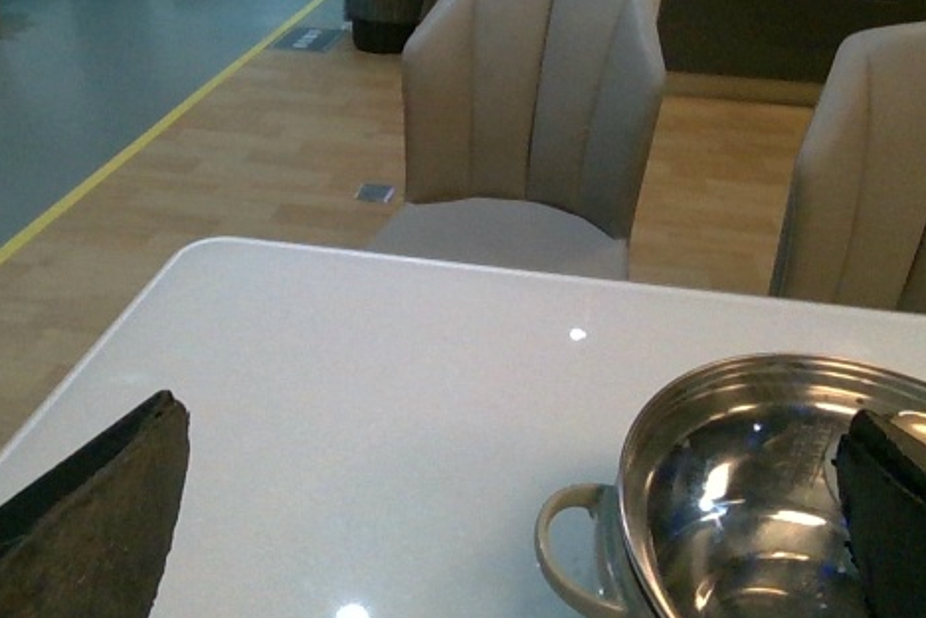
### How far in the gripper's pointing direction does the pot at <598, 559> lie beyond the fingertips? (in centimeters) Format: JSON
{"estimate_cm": 17.1}

